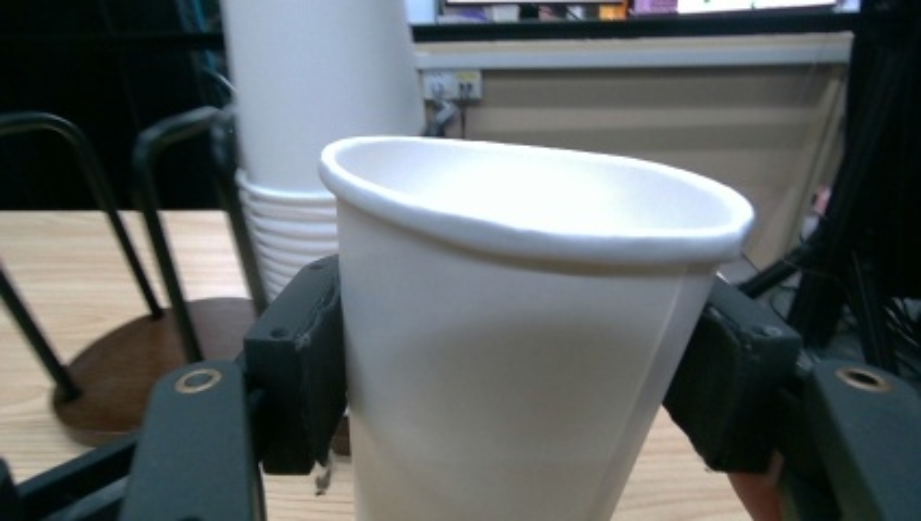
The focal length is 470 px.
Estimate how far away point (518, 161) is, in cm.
11.6
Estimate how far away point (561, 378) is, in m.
0.061
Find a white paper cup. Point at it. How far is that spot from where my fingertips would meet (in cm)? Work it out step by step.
Where the fingertips would meet: at (496, 296), depth ≈ 11.2 cm
White paper cup: at (533, 257), depth ≈ 5.2 cm
Forward = object depth - fingertip depth = 5.2 - 11.2 = -6.0 cm
Right of the fingertips ≈ -0.1 cm
Down from the fingertips ≈ -0.9 cm
Total distance = √(forward² + right² + down²) = √((-6.0)² + (-0.1)² + (-0.9)²) = 6.1 cm
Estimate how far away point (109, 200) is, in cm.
24.0
